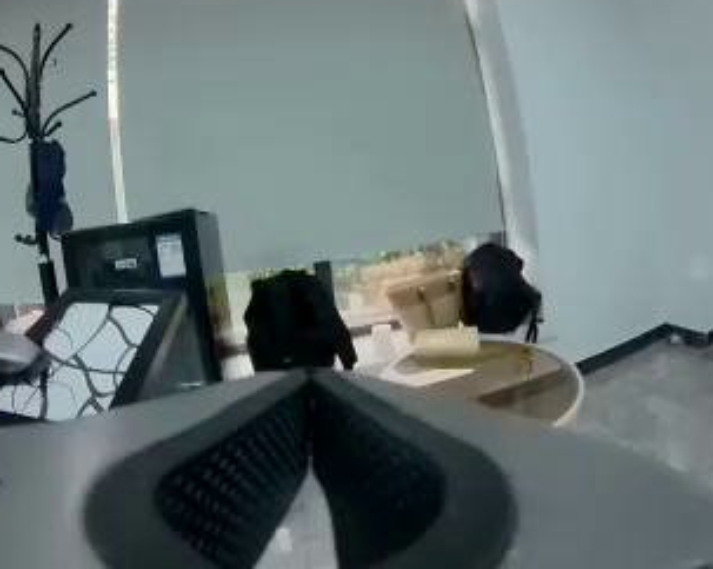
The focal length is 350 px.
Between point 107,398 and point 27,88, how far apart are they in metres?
1.186

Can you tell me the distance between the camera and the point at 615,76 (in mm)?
1463

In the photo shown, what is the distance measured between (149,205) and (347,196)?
0.860 m

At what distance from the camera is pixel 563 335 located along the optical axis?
164.9cm

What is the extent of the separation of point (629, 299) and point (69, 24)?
272.1cm

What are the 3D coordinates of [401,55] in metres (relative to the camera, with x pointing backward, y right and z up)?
(-1.414, 0.231, 1.041)

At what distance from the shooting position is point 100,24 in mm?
1091

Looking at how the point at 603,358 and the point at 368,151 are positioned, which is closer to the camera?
the point at 368,151

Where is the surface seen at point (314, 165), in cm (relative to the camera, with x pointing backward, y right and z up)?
(-143.9, -17.7, 50.0)

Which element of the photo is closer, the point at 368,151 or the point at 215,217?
the point at 215,217

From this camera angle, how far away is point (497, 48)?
53.42 inches

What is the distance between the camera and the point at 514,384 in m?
1.301

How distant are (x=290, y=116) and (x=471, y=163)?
87.8cm

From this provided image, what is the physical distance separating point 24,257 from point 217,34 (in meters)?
1.372

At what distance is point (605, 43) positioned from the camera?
4.658 ft

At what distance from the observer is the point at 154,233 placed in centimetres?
82.2

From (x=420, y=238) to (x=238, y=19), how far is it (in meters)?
1.303

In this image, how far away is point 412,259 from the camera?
1.987 metres

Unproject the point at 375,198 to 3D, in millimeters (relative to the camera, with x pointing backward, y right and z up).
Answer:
(-1526, 86, 371)

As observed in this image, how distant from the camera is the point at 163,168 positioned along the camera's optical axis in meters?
1.310
